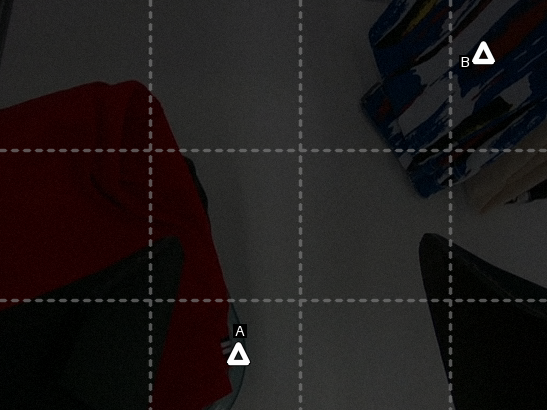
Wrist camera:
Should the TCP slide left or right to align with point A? Left
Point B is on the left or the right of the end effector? Right
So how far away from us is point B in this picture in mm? Approximately 430 mm
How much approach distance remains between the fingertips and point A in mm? Approximately 50 mm
